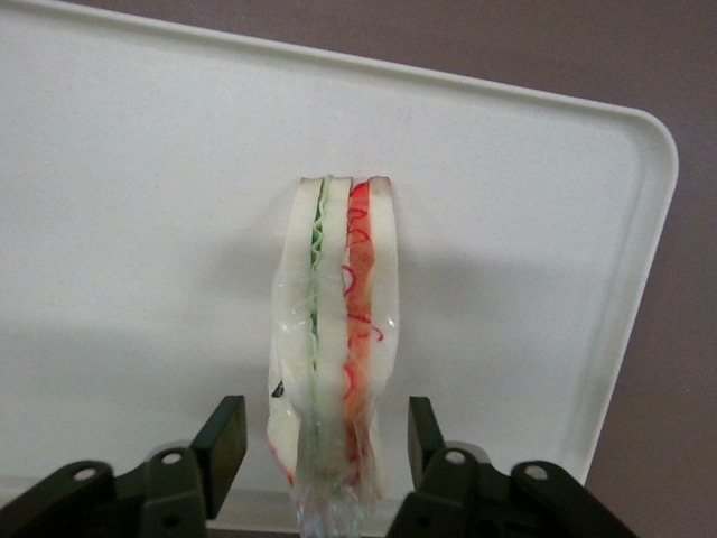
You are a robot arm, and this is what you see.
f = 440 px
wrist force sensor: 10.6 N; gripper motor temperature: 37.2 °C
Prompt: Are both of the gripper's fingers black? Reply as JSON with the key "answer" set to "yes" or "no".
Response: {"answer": "yes"}

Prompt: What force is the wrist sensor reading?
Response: 10.6 N

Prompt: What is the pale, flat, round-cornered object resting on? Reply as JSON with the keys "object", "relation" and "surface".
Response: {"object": "tray", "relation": "on", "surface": "brownish surface"}

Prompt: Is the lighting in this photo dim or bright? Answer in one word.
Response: Dim

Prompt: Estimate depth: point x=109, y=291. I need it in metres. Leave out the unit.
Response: 0.23

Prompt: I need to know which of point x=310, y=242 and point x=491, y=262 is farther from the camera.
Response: point x=491, y=262

